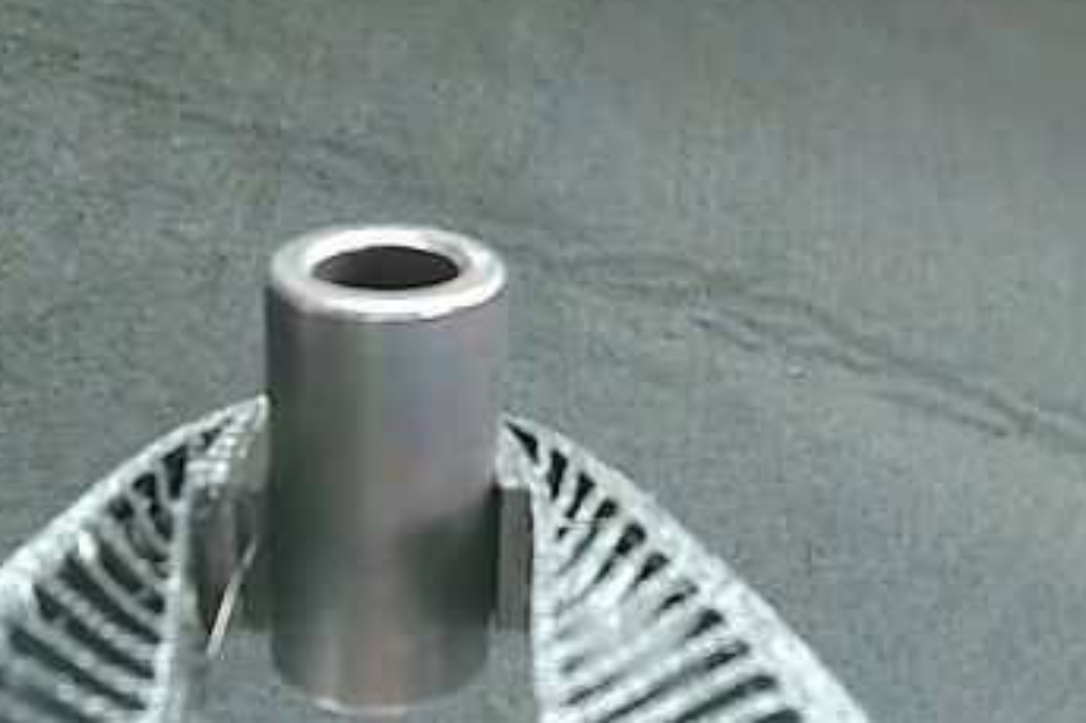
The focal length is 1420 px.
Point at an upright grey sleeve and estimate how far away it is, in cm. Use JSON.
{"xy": [383, 456], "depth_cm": 11.6}
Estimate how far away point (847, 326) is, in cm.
33.6
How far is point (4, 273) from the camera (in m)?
0.24
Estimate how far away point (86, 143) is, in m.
0.26
